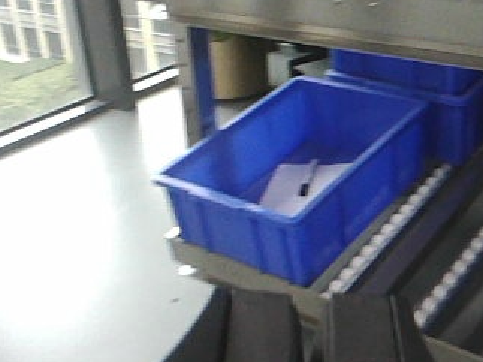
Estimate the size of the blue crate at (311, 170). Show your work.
True span ≈ 51.3 cm
Endpoints: (207, 249), (406, 99)
Span in pixels = √((406 - 207)² + (249 - 99)²) = 249 px
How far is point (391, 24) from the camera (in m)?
1.016
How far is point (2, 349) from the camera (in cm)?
152.9
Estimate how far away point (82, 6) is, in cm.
242.7
